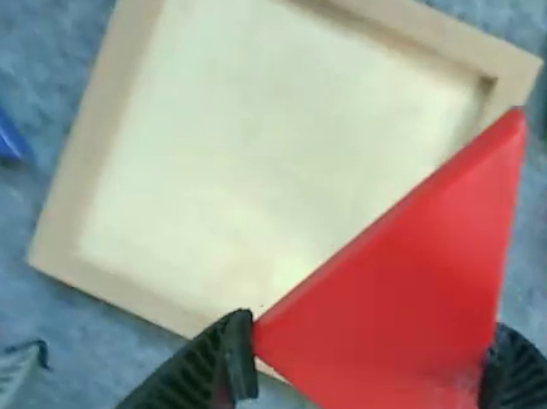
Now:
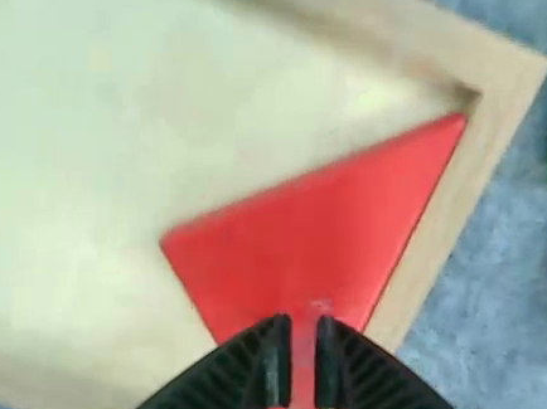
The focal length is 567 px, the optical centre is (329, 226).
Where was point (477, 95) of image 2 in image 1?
[494, 82]
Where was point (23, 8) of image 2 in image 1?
[206, 29]
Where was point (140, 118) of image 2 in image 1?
[270, 102]
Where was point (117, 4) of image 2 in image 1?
[266, 27]
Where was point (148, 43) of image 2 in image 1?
[282, 52]
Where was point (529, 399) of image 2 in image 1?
[546, 332]
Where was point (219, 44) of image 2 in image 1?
[328, 53]
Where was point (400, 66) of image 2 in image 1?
[445, 66]
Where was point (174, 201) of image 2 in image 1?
[286, 162]
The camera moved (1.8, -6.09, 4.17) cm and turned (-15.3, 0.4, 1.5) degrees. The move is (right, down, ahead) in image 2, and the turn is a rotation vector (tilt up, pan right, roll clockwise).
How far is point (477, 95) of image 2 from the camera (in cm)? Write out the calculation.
Same point in image 1: (494, 82)
Lens distortion: small
Without the rotation = (494, 82) rotated by (15.3, -0.4, -1.5) degrees = (502, -100)
Shift in y = -100 - 95 = -195 px
Pixels from centre = -100 - 226 = -326 px
Depth = (focal length * move down - pixels from centre * move ahead) / shift = (567 * (-6.09) - (-326) * 4.17) / (-195) = (-3453.03 - (-1359.42)) / (-195) = -2093.61 / (-195) = 10.7 cm
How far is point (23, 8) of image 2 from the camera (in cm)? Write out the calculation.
Same point in image 1: (206, 29)
Lens distortion: small
Without the rotation = (206, 29) rotated by (15.3, -0.4, -1.5) degrees = (176, -160)
Shift in y = -160 - 8 = -168 px
Pixels from centre = -160 - 226 = -386 px
Depth = (focal length * move down - pixels from centre * move ahead) / shift = (567 * (-6.09) - (-386) * 4.17) / (-168) = (-3453.03 - (-1609.62)) / (-168) = -1843.41 / (-168) = 11.0 cm
